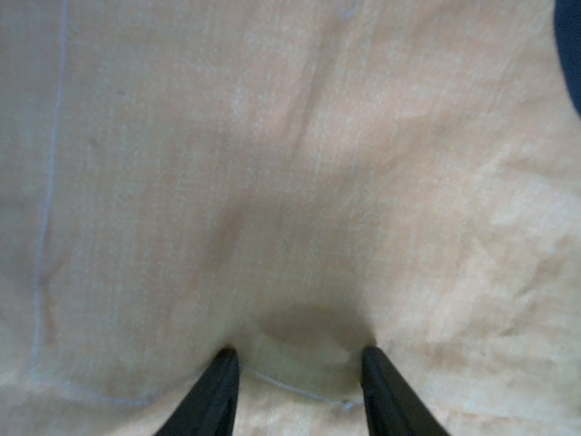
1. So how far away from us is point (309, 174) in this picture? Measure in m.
0.087 meters or so.
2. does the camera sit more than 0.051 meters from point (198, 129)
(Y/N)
Y
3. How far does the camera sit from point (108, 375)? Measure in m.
Roughly 0.090 meters.
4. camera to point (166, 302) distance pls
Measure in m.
Point (166, 302) sits about 0.089 meters away.
